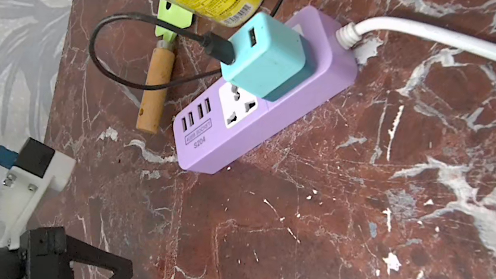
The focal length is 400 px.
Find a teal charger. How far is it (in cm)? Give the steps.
Location: (271, 66)
Edge pixels: (230, 38), (303, 80)
Size in the image = √((303 - 230)² + (80 - 38)²) = 84 px
Actual size ≈ 5.1 cm
Depth = focal length · actual size / size in the image = 400 · 5.1 / 84 = 24.3 cm
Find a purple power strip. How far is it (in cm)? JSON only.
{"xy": [227, 121], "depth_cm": 30.3}
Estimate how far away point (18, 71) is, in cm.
66.9
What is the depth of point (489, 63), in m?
0.212
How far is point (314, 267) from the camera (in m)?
0.267
